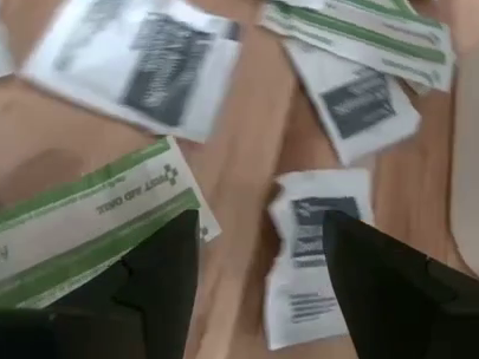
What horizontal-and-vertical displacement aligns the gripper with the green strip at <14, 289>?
61 millimeters left, 5 millimeters down
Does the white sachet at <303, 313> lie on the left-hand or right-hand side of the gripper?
right
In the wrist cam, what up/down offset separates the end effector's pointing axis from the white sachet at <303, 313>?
32 millimeters down
